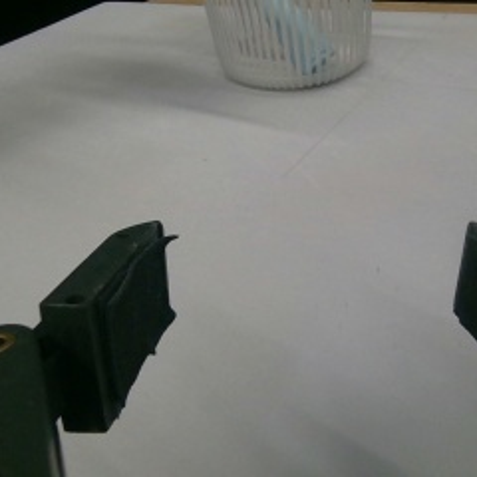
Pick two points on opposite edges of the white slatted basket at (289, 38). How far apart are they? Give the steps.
Actual span ≈ 11.9 cm
Edge pixels: (213, 44), (368, 44)
Span in pixels = 368 − 213 = 155 px
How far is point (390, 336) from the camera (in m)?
0.16
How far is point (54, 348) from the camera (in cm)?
6.8
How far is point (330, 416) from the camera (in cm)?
13.9
